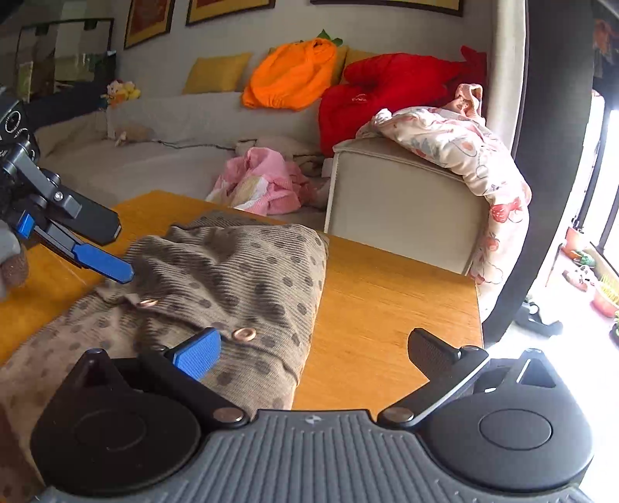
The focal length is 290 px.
The z-distance from the camera to the brown dotted cardigan at (x=240, y=271) is 0.22 m.
The surface at (x=229, y=255) has a depth from the camera of 0.23 m.
Measured from the camera, the surface at (x=402, y=50) is 0.90 m away.
From the viewpoint of this photo, the wooden table at (x=387, y=310) is 0.28 m away.
The camera's distance to the surface at (x=385, y=100) comes out to 0.69 m.
